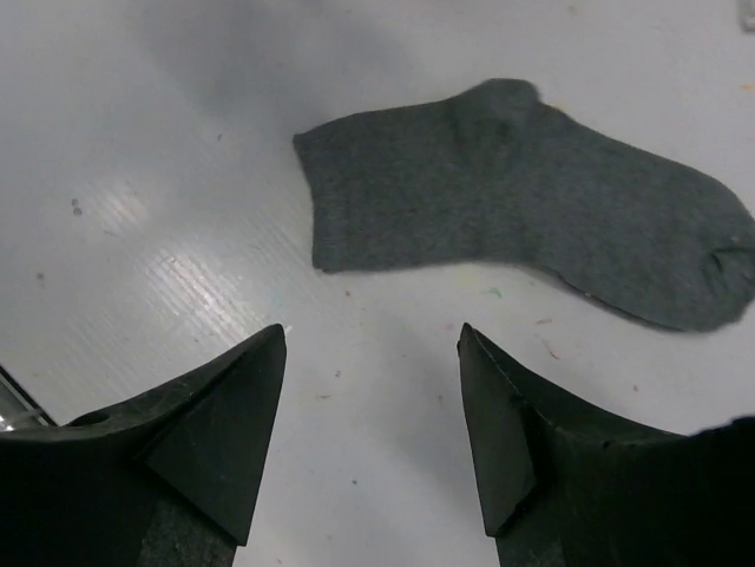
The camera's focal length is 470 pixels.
Is the dark grey sock at (484,174) on the gripper's right or left side? Answer in a sentence.
Answer:
Measured against the claw, the dark grey sock at (484,174) lies right.
Still short of the dark grey sock at (484,174) after the jaws advance 2 in straight ahead? Answer yes or no.
Answer:
yes
